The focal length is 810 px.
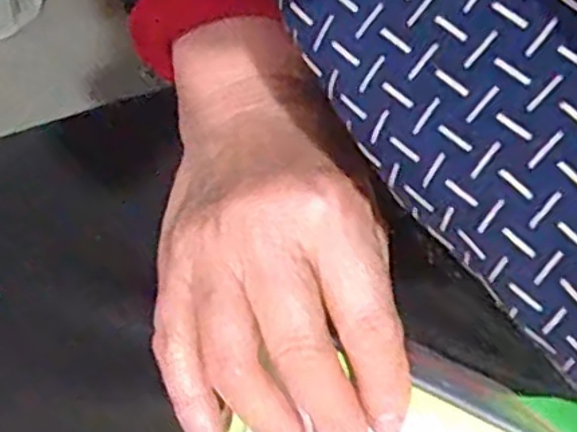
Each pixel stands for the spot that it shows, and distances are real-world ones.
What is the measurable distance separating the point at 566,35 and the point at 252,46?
0.503 feet

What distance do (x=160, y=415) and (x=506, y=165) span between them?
0.224 meters

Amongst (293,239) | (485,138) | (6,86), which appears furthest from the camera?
(6,86)

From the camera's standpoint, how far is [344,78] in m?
0.207

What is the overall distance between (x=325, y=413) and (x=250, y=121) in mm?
107

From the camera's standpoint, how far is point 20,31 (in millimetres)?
1048

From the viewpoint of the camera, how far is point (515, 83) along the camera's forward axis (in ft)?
0.620

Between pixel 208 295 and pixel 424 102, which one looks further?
pixel 208 295

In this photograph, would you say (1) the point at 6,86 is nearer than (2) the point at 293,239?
No

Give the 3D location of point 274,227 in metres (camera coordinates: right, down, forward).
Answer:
(-0.005, 0.003, 0.258)

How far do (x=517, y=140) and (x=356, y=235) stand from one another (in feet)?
0.260

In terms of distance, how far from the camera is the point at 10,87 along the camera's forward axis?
107.2cm

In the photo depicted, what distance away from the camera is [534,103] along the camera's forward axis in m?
0.188

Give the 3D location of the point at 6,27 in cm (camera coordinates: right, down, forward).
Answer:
(-36.7, -24.6, 102.9)

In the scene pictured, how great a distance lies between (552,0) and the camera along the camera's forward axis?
180 millimetres

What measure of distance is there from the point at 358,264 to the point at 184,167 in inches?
3.28

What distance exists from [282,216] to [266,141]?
36 mm

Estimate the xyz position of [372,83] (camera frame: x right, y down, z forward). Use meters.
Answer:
(0.021, -0.033, 0.202)

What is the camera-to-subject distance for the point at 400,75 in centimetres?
19.9

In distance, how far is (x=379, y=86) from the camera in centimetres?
20.1

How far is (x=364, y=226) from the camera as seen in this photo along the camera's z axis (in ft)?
0.851

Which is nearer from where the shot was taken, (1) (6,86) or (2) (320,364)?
(2) (320,364)

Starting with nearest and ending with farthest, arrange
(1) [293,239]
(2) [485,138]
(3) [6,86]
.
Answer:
(2) [485,138] < (1) [293,239] < (3) [6,86]
